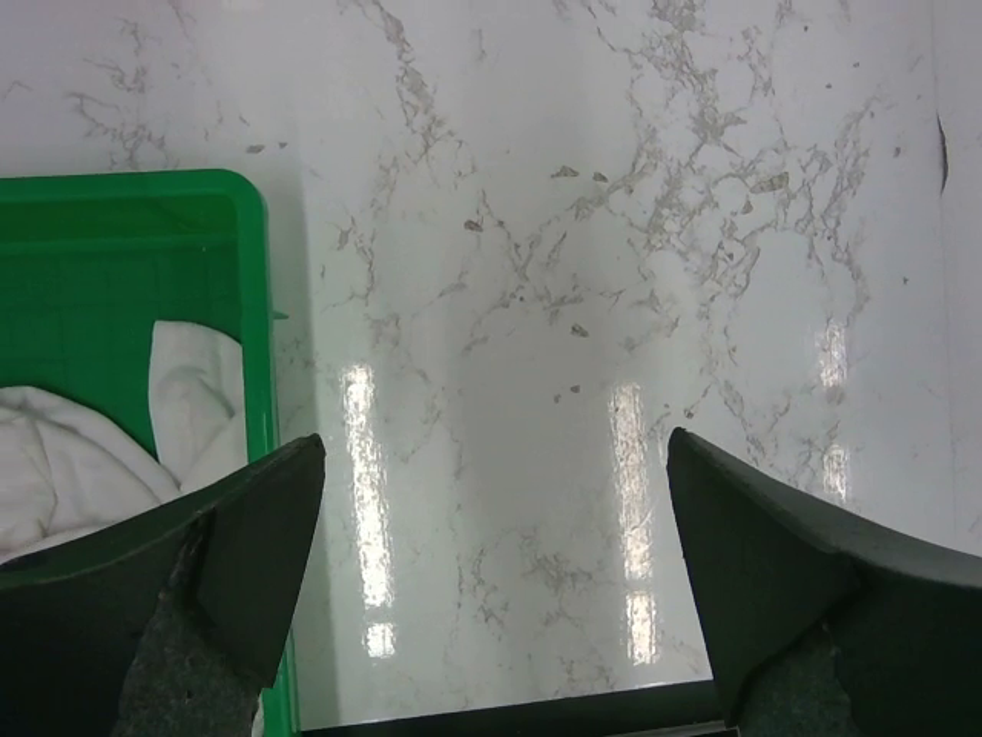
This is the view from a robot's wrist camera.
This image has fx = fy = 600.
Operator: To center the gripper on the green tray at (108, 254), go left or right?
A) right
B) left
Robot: B
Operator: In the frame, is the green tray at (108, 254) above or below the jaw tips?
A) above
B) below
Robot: A
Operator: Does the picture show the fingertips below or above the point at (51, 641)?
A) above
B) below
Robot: A
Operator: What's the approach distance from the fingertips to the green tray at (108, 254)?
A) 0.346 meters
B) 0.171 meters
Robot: B
